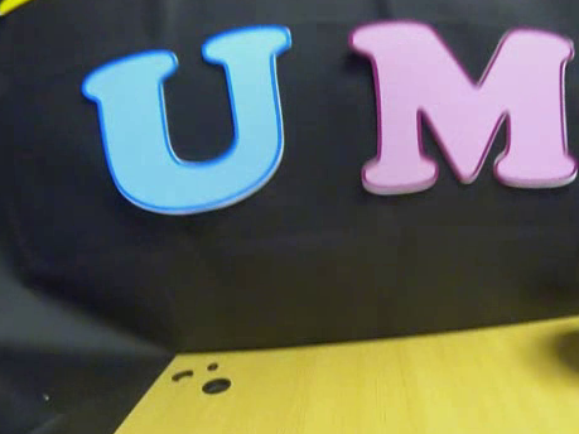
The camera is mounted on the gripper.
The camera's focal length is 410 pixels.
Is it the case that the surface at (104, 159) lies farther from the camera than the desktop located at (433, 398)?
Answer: yes
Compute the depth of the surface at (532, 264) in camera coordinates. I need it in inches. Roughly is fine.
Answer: It's roughly 23 inches from the lens.
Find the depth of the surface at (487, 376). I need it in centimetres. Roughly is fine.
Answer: Depth: 49 centimetres.
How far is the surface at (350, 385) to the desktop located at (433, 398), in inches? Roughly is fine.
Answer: About 5 inches apart.
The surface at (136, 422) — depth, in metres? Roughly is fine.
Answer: Its depth is about 0.53 metres.
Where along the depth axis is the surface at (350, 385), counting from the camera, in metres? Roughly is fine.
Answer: Around 0.55 metres.
